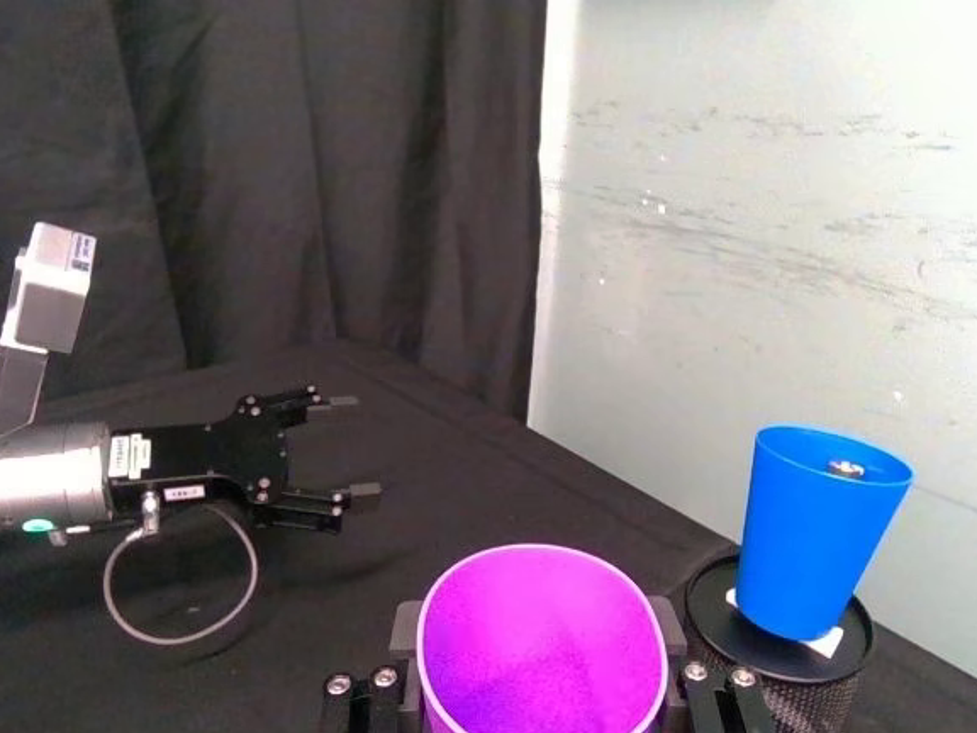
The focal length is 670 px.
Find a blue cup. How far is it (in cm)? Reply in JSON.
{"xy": [826, 491], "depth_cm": 26.3}
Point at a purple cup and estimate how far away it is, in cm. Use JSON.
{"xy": [540, 640], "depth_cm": 16.5}
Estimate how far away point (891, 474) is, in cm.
28.4
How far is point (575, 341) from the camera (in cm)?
101.2
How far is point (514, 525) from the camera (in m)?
0.54
